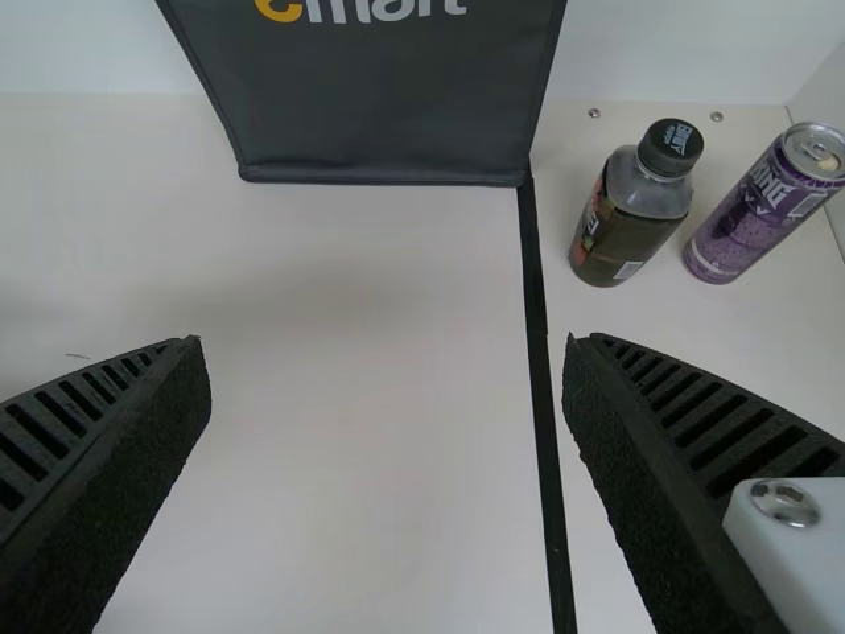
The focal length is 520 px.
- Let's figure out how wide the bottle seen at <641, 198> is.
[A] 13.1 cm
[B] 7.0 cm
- [B] 7.0 cm
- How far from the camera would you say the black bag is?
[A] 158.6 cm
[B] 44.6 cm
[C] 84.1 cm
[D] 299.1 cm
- [B] 44.6 cm
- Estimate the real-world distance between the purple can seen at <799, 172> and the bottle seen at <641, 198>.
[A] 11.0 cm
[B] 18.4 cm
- [A] 11.0 cm
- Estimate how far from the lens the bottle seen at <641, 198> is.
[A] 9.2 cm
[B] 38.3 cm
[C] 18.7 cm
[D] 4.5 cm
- [B] 38.3 cm
